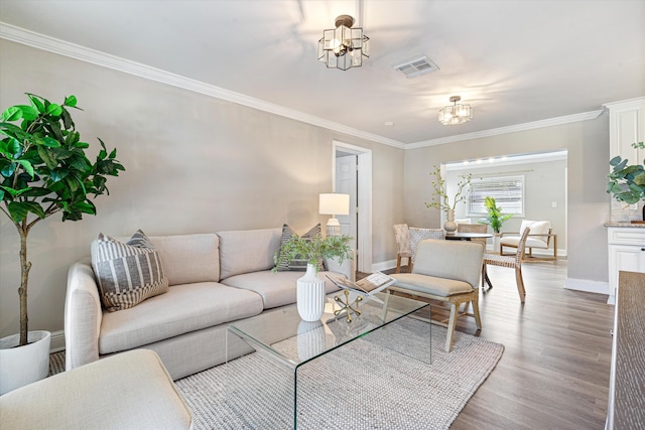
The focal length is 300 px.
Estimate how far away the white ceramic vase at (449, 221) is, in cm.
421.9
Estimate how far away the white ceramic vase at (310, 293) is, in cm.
185.2
